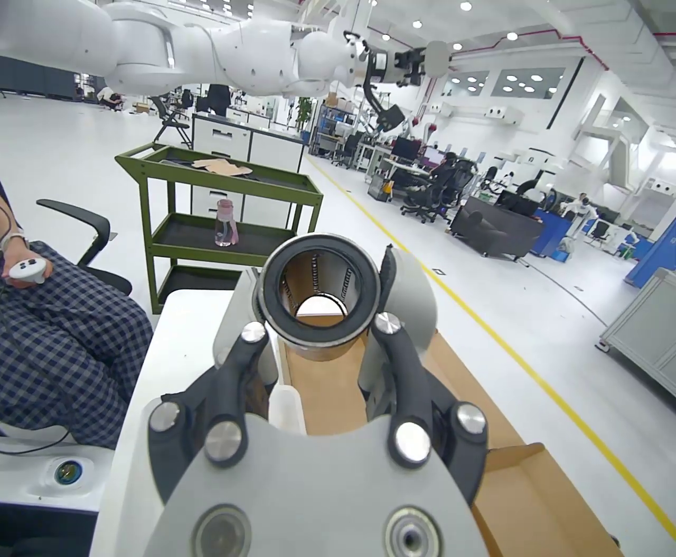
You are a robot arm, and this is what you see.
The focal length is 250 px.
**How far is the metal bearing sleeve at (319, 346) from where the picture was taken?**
Approx. 0.10 m

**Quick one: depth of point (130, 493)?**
Approx. 0.23 m

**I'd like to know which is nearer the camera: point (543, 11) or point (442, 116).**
Point (543, 11)

